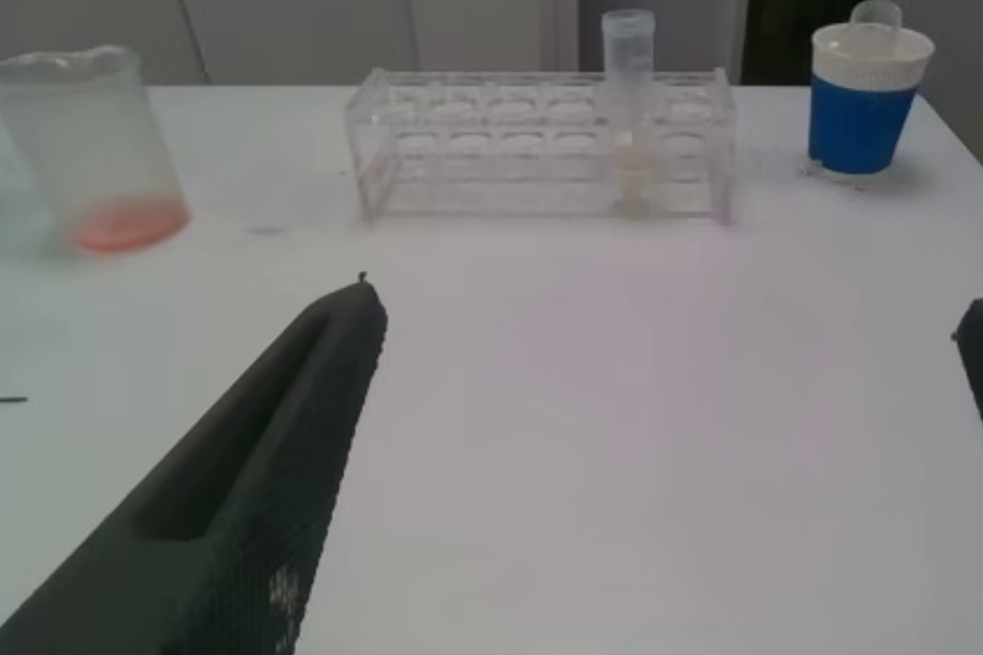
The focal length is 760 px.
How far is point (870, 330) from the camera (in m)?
0.40
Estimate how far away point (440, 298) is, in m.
0.43
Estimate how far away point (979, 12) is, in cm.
143.6
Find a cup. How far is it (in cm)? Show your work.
Location: (870, 61)
Opposite edges: (824, 172), (888, 2)
Size in pixels = sqrt((888 - 824)^2 + (172 - 2)^2) = 182 px
Real size: about 11.7 cm
Distance = focal length * real size / size in pixels = 760 * 11.7 / 182 = 48.9 cm
